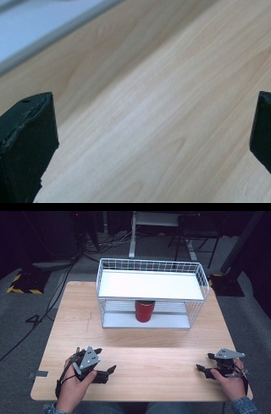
1. Is the spot at pixel (165, 113) less than 50 cm away from where the picture was taken?
Yes
2. distance the spot at pixel (189, 152) and the spot at pixel (165, 113)
4.1 cm
3. I'm checking: the spot at pixel (97, 192) further than 30 cm from the camera?
No
4. How much distance separates the camera from the spot at pixel (164, 190)?
17.6 cm
5. If you measured straight from the spot at pixel (154, 20) to the spot at pixel (43, 86) with a ruler, what would you get?
15.2 cm
6. From where this photo was taken, how far away is the spot at pixel (116, 19)?
31.2 cm
